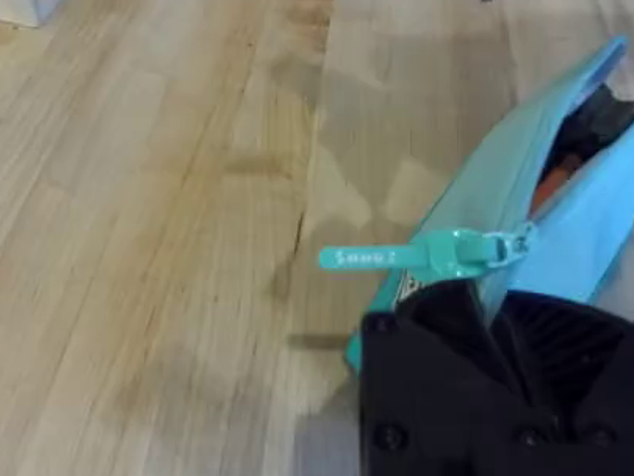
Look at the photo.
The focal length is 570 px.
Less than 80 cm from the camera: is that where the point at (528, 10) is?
yes
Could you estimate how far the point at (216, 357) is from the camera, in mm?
roughly 261 mm
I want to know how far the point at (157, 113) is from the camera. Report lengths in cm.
roughly 34.4 cm
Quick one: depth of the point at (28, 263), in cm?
roughly 27.9 cm
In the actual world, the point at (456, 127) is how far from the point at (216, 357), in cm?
roughly 21.3 cm
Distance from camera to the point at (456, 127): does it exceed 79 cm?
no
